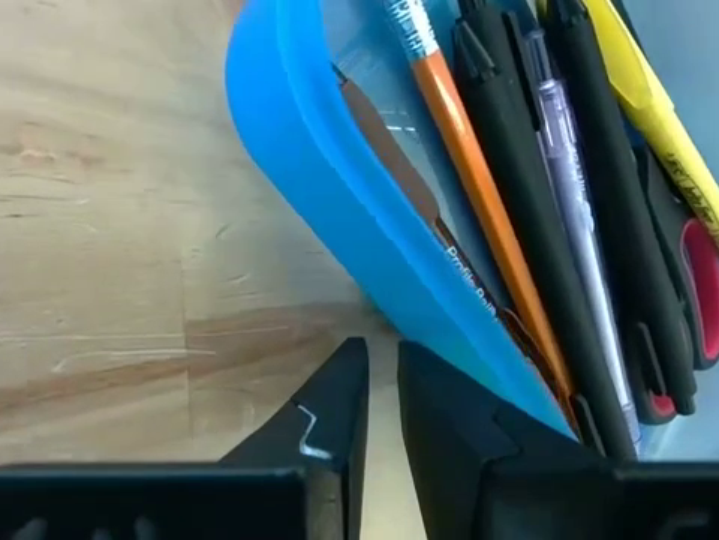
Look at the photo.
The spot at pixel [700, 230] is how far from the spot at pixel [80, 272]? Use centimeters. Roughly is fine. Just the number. 19
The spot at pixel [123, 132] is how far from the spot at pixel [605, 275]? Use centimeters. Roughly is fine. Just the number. 12
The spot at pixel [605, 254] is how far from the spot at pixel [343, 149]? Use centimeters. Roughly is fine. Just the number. 10
